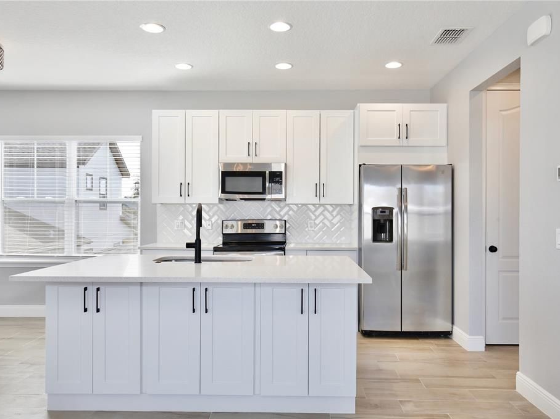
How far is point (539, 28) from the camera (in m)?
2.564
